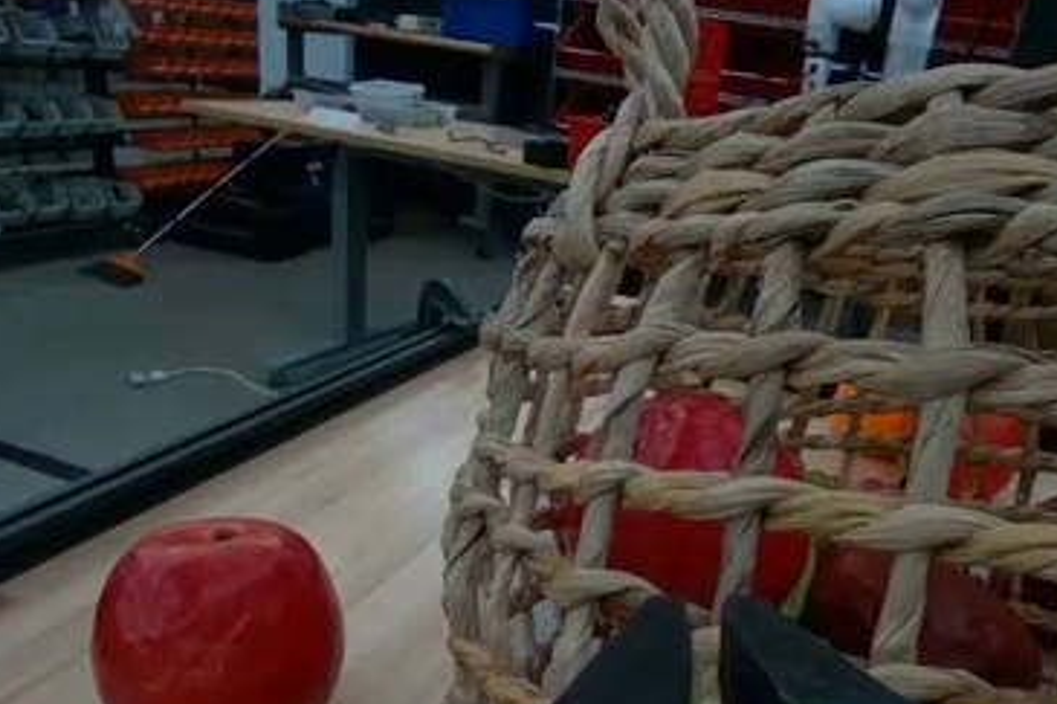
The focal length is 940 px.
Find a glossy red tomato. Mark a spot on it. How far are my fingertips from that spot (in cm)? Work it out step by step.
Where the fingertips would meet: at (720, 648), depth ≈ 11.0 cm
Glossy red tomato: at (215, 635), depth ≈ 29.6 cm
Ahead = object depth − fingertip depth = 29.6 − 11.0 = 18.6 cm
Right of the fingertips ≈ -14.2 cm
Down from the fingertips ≈ 2.9 cm
Straight-line distance = √(ahead² + right² + down²) = √(18.6² + (-14.2)² + 2.9²) = 23.6 cm
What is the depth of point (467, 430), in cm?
64.1
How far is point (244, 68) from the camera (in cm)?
390.0
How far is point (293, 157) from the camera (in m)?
3.901
